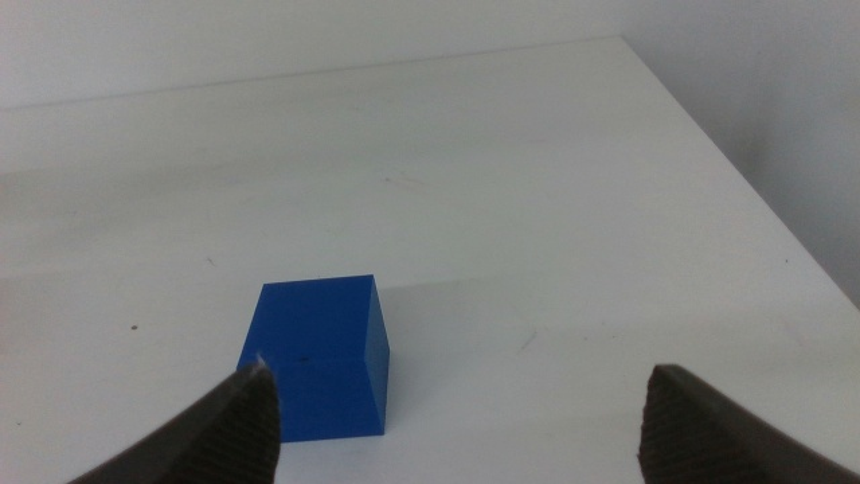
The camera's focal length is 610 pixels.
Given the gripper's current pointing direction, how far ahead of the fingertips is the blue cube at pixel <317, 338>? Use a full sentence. To be level with the blue cube at pixel <317, 338>, the gripper must still advance 4.7 in.
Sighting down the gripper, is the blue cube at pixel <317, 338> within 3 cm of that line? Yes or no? no
